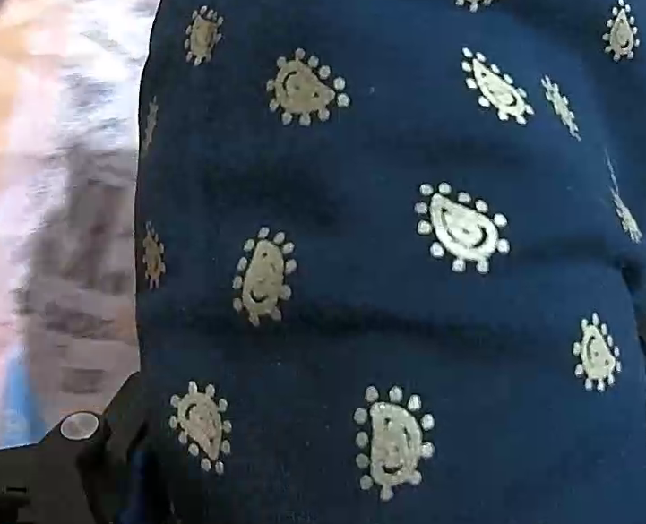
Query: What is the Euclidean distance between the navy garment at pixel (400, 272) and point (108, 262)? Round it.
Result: 25 centimetres
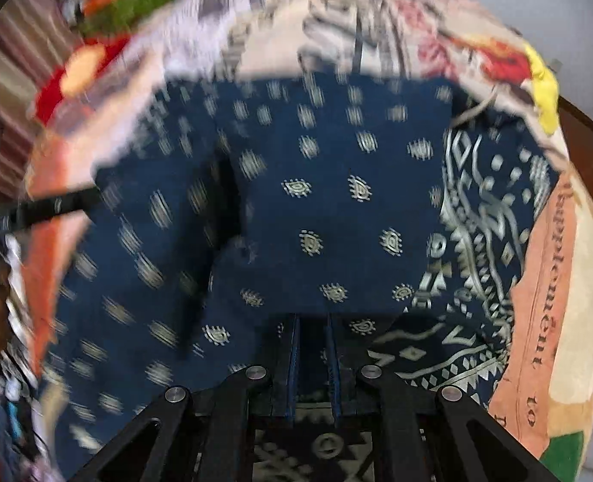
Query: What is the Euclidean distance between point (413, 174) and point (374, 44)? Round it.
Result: 19 centimetres
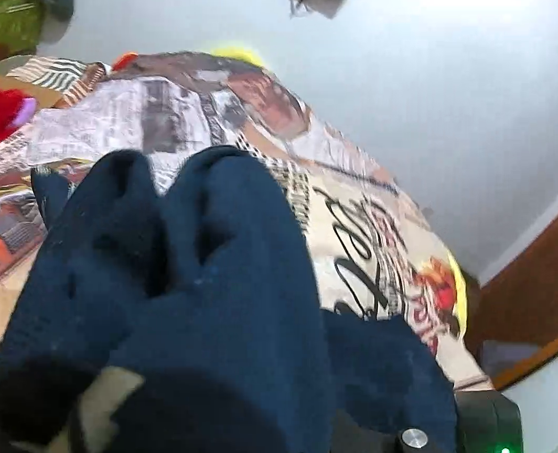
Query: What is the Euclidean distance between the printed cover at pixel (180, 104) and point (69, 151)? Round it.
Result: 22 centimetres
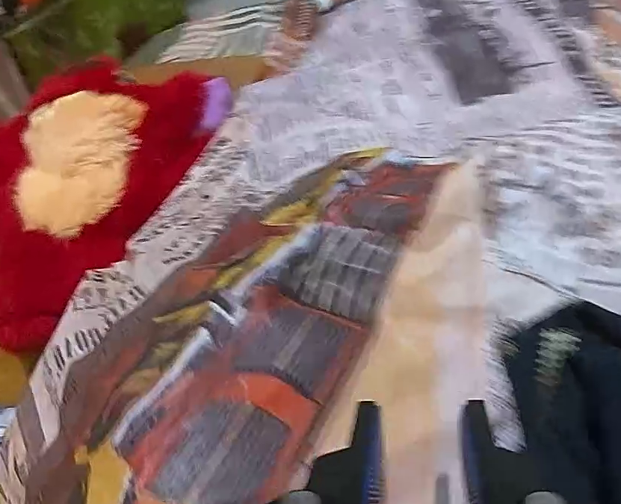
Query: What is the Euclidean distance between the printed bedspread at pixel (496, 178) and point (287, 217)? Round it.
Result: 13 centimetres
